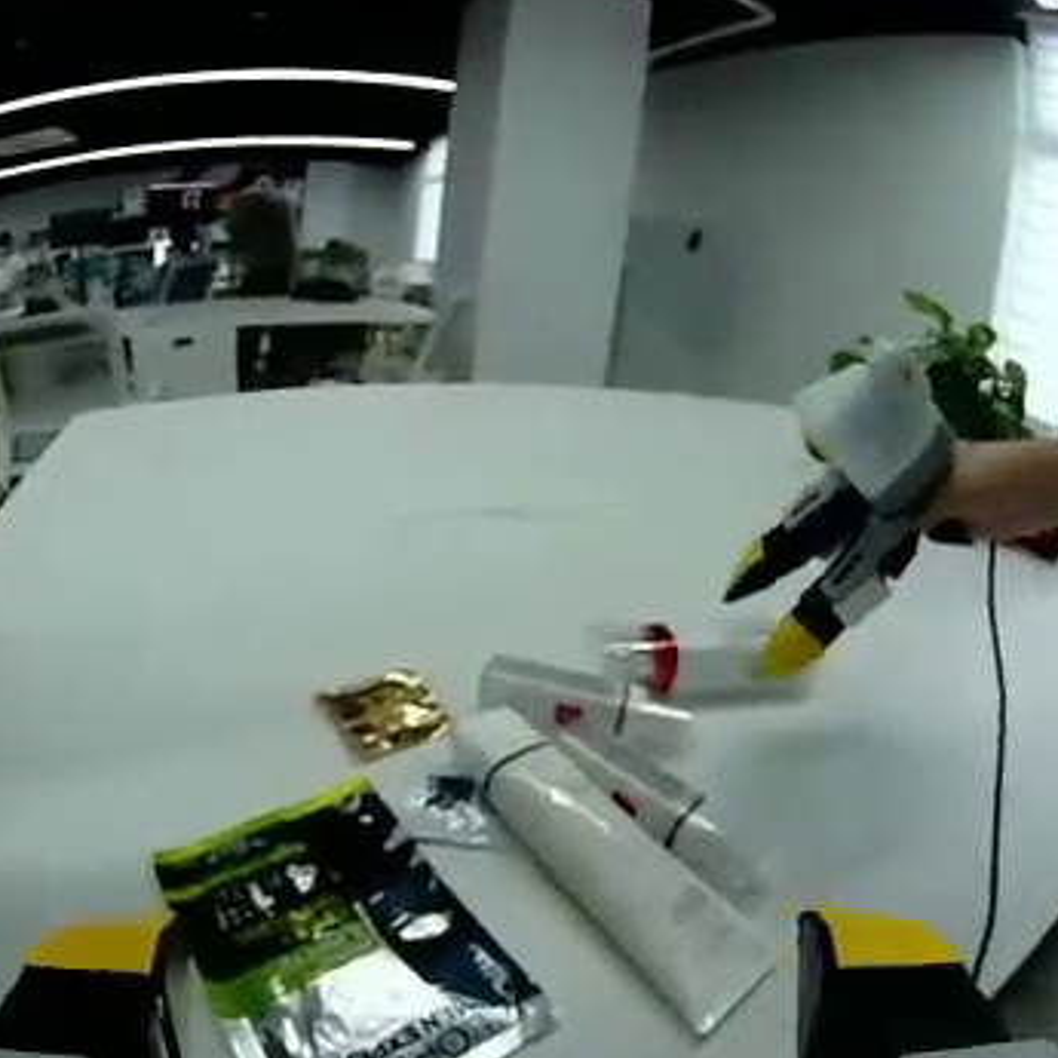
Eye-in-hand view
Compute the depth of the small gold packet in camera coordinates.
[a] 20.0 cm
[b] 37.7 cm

b

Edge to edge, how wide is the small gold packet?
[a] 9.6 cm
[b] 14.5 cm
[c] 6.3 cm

c

